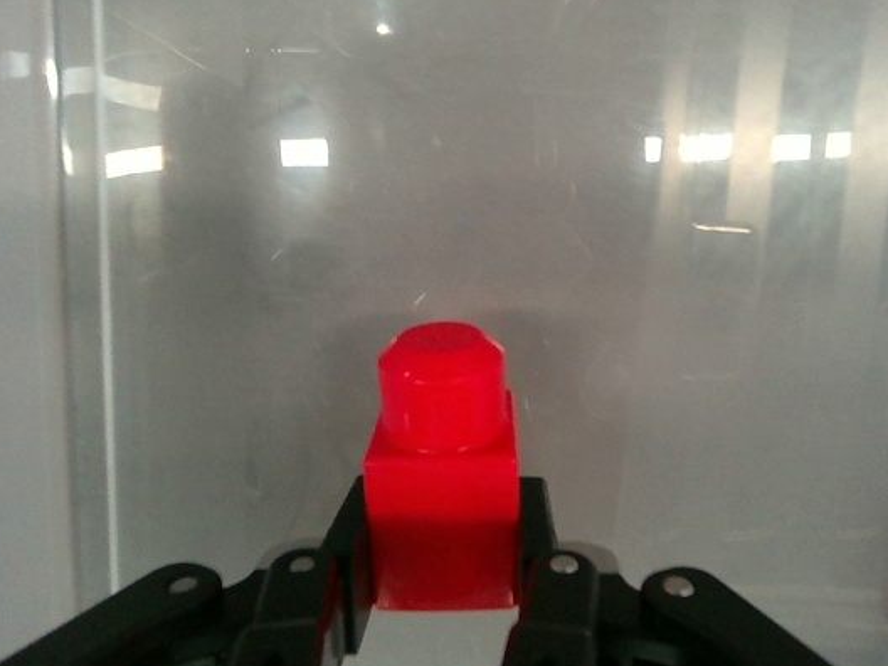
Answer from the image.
The real width of the red block is roughly 3.1 centimetres.
Based on the photo, the length of the red block is estimated at 6.1 centimetres.
